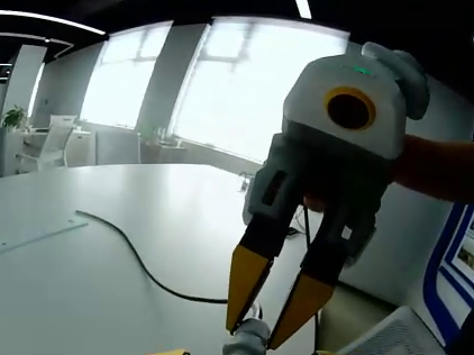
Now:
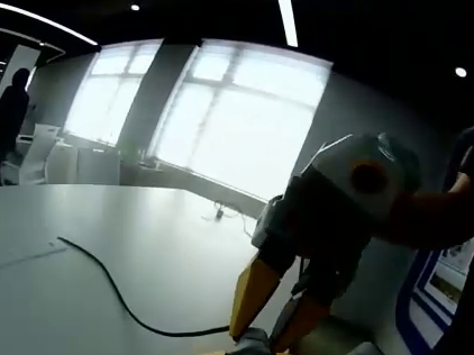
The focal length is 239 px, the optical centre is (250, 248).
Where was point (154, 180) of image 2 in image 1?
[176, 157]
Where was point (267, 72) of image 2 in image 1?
[283, 45]
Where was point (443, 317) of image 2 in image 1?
[472, 294]
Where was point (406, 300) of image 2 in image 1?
[433, 275]
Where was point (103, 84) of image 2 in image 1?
[116, 71]
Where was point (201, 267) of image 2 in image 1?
[227, 235]
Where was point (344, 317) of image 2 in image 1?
[372, 291]
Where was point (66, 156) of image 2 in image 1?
[85, 143]
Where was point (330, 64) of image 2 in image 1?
[347, 34]
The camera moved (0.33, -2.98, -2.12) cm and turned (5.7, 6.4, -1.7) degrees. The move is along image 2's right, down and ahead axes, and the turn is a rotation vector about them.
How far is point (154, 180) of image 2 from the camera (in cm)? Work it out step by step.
Match in image 1: (176, 157)
Lens distortion: too large to triangulate
Depth by eye ≈ 251.2 cm
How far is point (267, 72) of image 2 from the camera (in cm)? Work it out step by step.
Match in image 1: (283, 45)
Lens distortion: too large to triangulate
Depth by eye ≈ 223.5 cm
